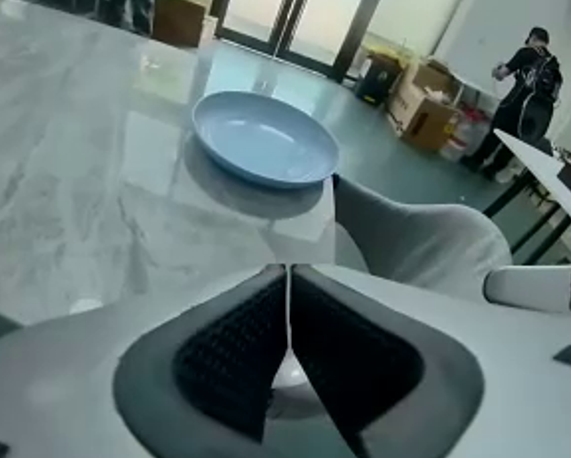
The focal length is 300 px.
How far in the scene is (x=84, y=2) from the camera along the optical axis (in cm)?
169.7

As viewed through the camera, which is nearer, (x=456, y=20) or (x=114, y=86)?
(x=114, y=86)

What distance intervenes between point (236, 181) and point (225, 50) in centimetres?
289.1

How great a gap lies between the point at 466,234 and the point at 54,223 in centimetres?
58.0

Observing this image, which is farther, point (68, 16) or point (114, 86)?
point (68, 16)

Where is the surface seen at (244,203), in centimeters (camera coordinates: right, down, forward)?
(-5.2, -3.2, 38.7)

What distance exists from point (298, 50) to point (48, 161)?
333.0cm

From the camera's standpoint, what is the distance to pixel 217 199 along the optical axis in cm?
37.4

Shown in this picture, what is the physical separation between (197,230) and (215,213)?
36 millimetres

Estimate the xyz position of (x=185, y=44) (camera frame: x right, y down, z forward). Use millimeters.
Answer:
(-976, -1687, 2364)

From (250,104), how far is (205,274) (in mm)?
343

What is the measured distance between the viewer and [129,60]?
1.667ft

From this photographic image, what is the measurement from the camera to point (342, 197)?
27.96 inches

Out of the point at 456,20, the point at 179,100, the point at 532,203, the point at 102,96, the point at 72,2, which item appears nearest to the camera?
the point at 102,96

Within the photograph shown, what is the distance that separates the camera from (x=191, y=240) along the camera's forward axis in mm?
322

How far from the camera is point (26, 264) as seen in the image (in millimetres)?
229

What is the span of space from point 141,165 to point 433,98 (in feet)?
9.097

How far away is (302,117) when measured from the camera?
533 millimetres

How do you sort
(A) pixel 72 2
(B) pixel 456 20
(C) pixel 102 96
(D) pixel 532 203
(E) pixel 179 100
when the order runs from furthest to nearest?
(D) pixel 532 203 → (B) pixel 456 20 → (A) pixel 72 2 → (E) pixel 179 100 → (C) pixel 102 96

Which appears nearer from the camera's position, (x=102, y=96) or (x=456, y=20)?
(x=102, y=96)

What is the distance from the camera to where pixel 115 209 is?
306mm

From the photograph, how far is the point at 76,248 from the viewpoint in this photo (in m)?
0.260

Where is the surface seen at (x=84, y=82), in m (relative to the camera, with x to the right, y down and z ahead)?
(-0.350, -0.226, 0.409)
